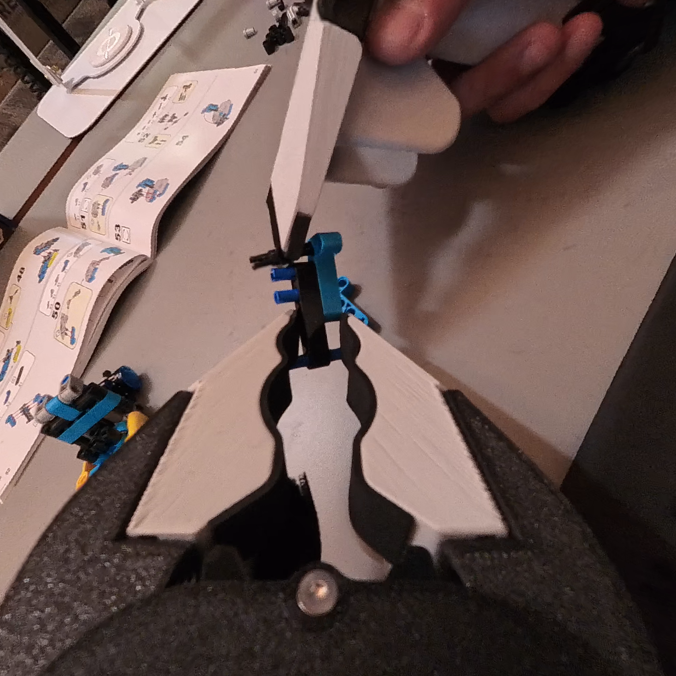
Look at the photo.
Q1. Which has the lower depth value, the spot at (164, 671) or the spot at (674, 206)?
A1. spot at (164, 671)

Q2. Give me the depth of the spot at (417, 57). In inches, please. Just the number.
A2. 4.8

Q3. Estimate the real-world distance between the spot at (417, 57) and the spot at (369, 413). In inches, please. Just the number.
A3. 4.4

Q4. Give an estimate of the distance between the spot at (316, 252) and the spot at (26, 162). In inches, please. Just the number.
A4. 19.2

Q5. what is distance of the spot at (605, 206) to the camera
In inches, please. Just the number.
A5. 6.5

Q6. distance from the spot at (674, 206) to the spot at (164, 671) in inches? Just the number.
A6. 8.3

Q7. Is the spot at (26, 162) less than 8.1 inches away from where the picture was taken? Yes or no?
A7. no

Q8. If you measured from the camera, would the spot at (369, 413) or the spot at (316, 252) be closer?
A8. spot at (369, 413)

